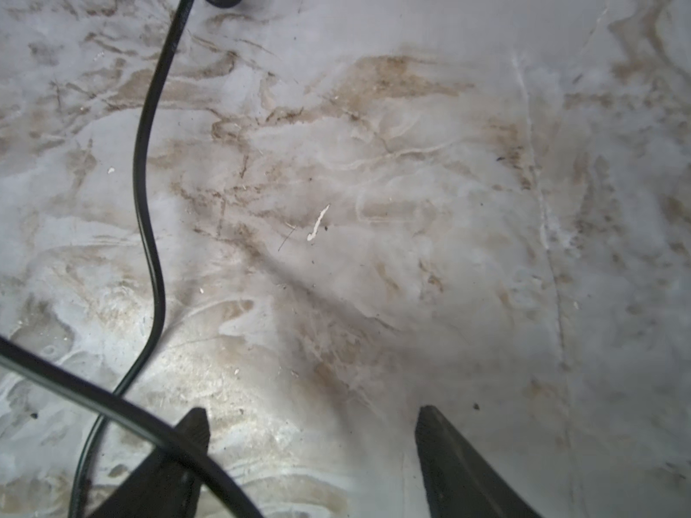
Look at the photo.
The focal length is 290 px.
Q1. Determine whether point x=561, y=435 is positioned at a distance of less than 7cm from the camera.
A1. No.

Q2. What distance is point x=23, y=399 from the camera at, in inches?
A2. Looks like 5.1in.

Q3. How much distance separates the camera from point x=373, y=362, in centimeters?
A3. Estimated at 13.6cm.

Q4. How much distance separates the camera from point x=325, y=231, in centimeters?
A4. I'd say 13.9cm.

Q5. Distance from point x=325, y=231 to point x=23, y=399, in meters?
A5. Looks like 0.172m.

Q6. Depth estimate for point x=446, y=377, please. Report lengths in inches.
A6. Roughly 5.4in from the viewpoint.

